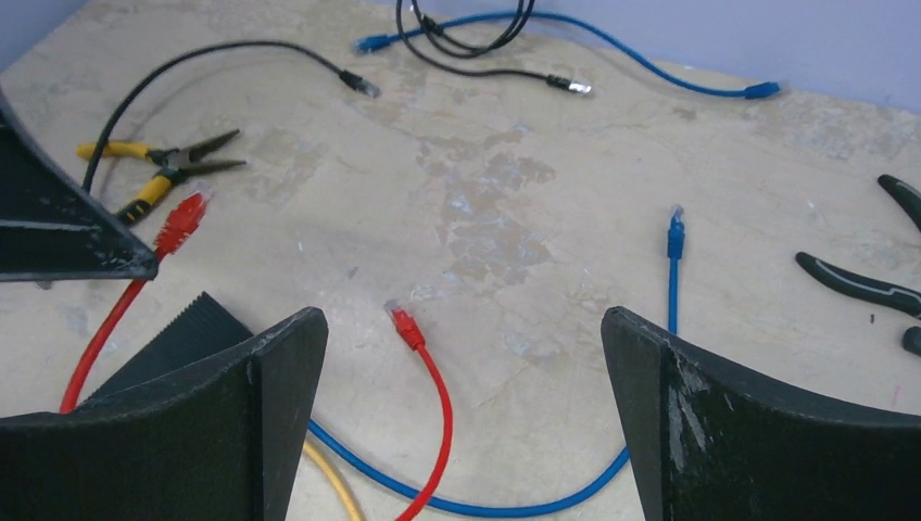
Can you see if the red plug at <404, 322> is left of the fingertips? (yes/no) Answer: yes
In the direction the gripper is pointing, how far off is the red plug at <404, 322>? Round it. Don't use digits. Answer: thirteen centimetres
